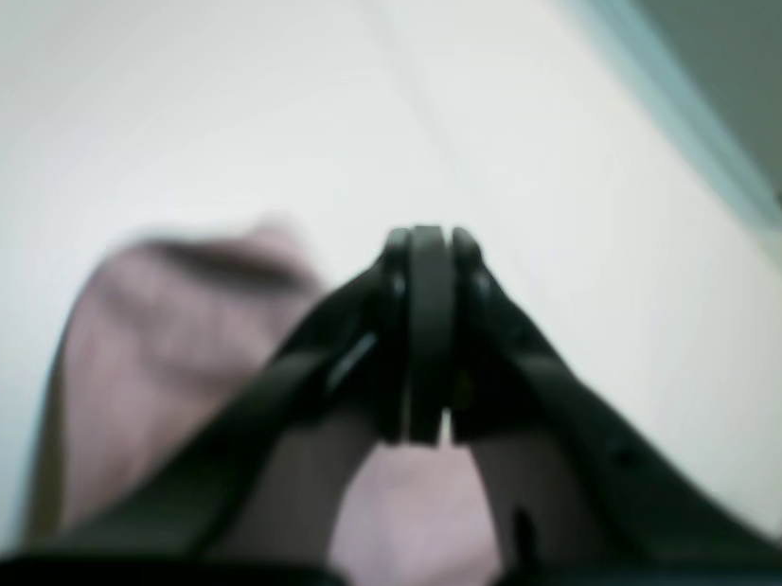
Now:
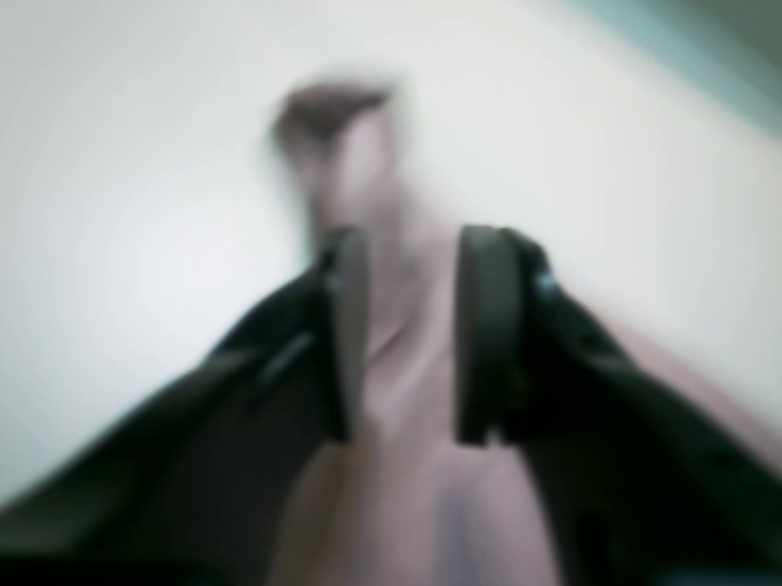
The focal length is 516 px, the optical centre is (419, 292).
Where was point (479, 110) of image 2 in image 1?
[489, 153]
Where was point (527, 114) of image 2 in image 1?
[534, 167]
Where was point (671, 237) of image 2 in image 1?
[652, 316]
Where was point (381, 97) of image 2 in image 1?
moved
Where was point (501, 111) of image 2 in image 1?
[510, 159]
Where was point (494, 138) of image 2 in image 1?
[500, 185]
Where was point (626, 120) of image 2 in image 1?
[622, 192]
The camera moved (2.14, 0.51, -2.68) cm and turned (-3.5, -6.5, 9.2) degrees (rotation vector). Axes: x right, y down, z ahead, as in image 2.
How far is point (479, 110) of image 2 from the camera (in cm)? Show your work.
In image 1: (489, 153)
Lens distortion: small
With the camera's turn undone = (489, 153) rotated by (3.5, 6.5, -9.2) degrees = (525, 101)
Shift in x = 525 - 479 = 46 px
Pixels from centre = 525 - 419 = 106 px
Depth = (focal length * move right - pixels from centre * move ahead) / shift = (516 * 2.14 - 106 * (-2.68)) / 46 = (1104.24 - (-284.08)) / 46 = 1388.32 / 46 = 30.2 cm
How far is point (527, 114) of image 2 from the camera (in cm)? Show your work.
In image 1: (534, 167)
Lens distortion: small
With the camera's turn undone = (534, 167) rotated by (3.5, 6.5, -9.2) degrees = (574, 106)
Shift in x = 574 - 527 = 47 px
Pixels from centre = 574 - 419 = 155 px
Depth = (focal length * move right - pixels from centre * move ahead) / shift = (516 * 2.14 - 155 * (-2.68)) / 47 = (1104.24 - (-415.4)) / 47 = 1519.64 / 47 = 32.3 cm
